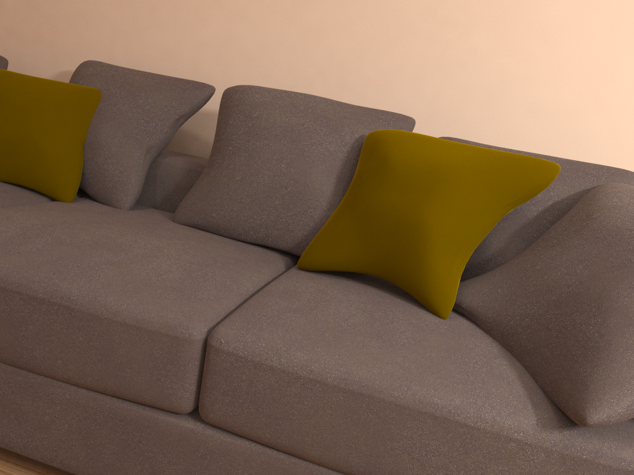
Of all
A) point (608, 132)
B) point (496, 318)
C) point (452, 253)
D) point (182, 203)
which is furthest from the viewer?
point (608, 132)

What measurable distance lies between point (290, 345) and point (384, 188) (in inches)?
24.3

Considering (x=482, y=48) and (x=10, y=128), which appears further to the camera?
(x=482, y=48)

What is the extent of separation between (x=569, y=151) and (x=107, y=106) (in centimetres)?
192

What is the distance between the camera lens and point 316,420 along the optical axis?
1193 millimetres

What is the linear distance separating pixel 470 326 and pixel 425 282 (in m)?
0.17

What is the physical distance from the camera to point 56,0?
277 cm

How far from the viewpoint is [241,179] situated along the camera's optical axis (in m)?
1.93

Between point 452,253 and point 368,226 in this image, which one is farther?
point 368,226

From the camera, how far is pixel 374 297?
157 centimetres

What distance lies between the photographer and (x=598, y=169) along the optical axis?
169cm

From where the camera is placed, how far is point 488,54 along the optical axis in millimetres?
2314

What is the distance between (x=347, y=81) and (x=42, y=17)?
1632 mm

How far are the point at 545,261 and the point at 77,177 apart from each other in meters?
1.71

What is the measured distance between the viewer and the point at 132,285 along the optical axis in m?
1.37

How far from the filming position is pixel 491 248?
1679 millimetres

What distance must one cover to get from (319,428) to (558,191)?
1045 millimetres

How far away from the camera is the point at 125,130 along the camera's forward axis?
219 cm

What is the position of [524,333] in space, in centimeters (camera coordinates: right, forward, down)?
(50, 132, 23)

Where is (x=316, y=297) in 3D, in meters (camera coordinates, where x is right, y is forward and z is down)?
(0.00, 1.52, 0.16)

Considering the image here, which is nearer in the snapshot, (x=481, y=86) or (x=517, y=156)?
(x=517, y=156)

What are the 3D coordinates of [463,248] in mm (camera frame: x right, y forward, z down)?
(406, 1523, 30)

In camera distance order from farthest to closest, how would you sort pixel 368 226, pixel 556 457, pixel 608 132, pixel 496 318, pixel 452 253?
pixel 608 132, pixel 368 226, pixel 452 253, pixel 496 318, pixel 556 457
